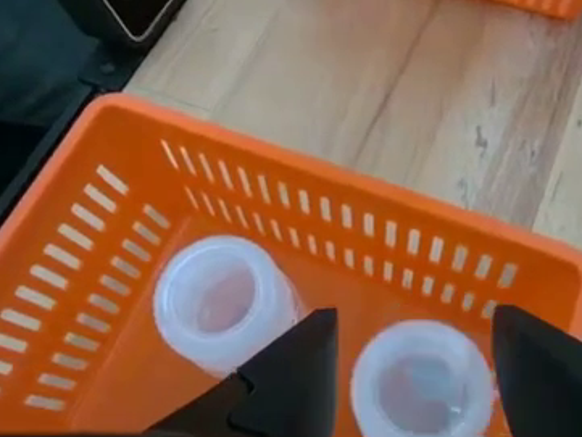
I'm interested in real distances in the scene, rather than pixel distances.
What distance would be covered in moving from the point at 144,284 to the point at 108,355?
2.7 centimetres

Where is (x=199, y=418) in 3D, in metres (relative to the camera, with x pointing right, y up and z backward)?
(-0.011, -0.024, -0.063)

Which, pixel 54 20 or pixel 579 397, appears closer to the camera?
pixel 579 397

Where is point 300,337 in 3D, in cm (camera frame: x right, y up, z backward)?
(0.2, -2.0, -8.8)

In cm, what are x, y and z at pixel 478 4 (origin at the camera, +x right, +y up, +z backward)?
(8.3, 9.5, -22.7)

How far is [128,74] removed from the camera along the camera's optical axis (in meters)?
0.242

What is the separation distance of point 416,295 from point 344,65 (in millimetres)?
108

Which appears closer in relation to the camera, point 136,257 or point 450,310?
point 450,310

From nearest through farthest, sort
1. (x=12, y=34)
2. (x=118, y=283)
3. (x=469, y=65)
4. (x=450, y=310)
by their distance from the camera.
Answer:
(x=450, y=310) → (x=118, y=283) → (x=469, y=65) → (x=12, y=34)

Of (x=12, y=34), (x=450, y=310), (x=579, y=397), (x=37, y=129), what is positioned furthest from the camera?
(x=37, y=129)

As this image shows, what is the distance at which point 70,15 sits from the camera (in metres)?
0.227

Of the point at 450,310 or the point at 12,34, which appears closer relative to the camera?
the point at 450,310

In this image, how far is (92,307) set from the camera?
184 millimetres

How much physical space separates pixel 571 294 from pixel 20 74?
56.9 cm

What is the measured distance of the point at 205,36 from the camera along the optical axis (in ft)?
0.811

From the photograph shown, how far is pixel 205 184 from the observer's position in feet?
0.591

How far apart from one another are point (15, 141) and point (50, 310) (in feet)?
1.764

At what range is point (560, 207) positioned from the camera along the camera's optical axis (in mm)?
180

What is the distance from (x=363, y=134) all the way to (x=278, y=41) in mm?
64

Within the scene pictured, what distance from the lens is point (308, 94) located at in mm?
223

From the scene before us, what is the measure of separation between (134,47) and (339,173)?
140mm

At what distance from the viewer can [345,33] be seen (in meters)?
0.233

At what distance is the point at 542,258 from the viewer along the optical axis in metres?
0.122
